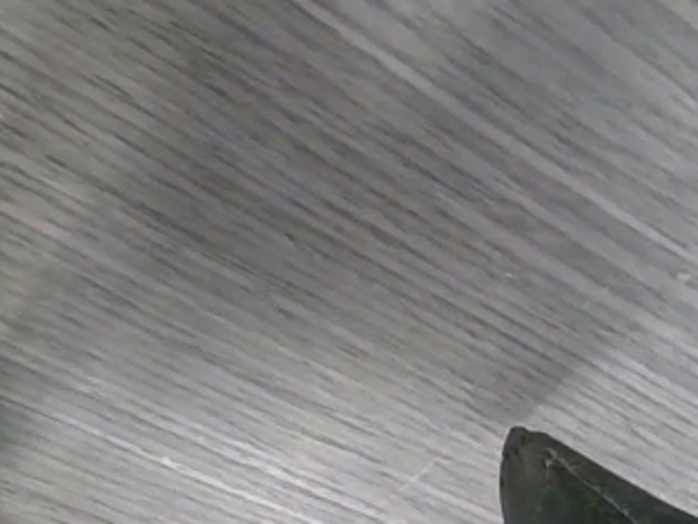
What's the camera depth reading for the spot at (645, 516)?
4.2 inches

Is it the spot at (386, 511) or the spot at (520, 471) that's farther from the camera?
The spot at (386, 511)

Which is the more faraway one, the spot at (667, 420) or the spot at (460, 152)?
The spot at (667, 420)

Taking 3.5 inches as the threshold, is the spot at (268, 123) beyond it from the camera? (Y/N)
Y

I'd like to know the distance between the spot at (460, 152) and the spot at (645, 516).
2.0 inches

